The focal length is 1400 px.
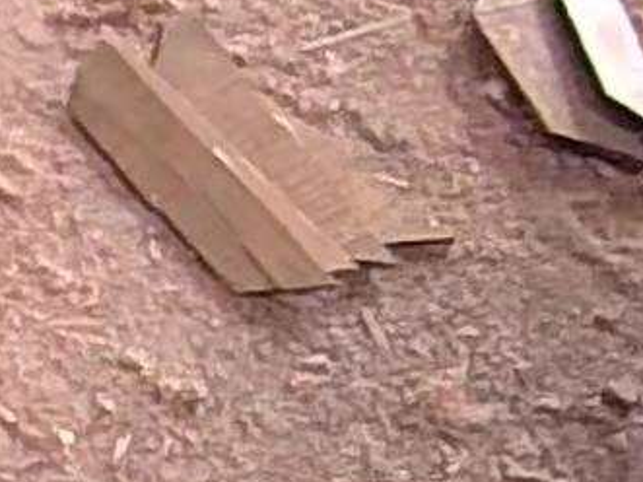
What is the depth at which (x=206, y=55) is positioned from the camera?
677mm

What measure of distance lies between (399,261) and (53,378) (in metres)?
0.159

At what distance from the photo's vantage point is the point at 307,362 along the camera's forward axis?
0.591 metres

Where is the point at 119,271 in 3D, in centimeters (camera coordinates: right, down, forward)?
(-8.9, 1.3, 61.0)

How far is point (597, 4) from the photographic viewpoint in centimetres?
70.4

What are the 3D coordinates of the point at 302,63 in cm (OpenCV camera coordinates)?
(-1.0, -8.6, 68.2)

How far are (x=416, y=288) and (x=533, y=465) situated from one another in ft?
0.300

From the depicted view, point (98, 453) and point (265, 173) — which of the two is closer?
point (98, 453)

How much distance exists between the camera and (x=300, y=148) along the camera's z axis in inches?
25.53

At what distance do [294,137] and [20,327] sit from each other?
0.157 m

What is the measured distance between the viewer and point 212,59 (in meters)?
0.676

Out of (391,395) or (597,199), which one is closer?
(391,395)

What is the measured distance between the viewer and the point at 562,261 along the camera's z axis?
0.632 meters

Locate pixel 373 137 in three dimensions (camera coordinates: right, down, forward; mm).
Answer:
(24, -48, 661)

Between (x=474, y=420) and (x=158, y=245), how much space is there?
0.158 meters

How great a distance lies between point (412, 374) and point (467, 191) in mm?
100

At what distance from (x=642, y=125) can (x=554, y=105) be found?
0.133 ft

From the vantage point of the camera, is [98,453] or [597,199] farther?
[597,199]

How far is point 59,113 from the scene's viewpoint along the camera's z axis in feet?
2.166

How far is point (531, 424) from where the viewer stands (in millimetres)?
584

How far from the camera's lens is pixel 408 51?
690 mm
